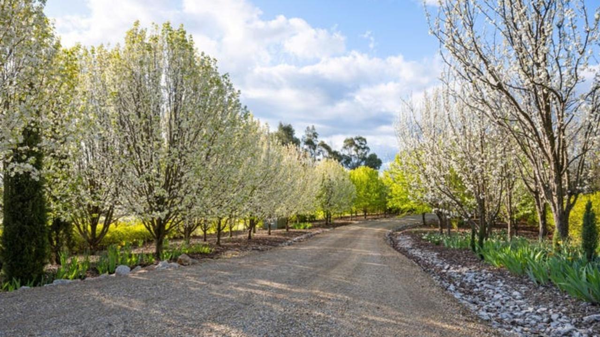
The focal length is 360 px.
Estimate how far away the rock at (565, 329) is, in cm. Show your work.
Edge pixels: (555, 332), (575, 328)
Physical size ~ 29.5 cm
Apparent size = sqrt((575 - 555)**2 + (332 - 328)**2) = 20 px
Distance = focal length * physical size / apparent size = 360 * 29.5 / 20 = 531.0 cm
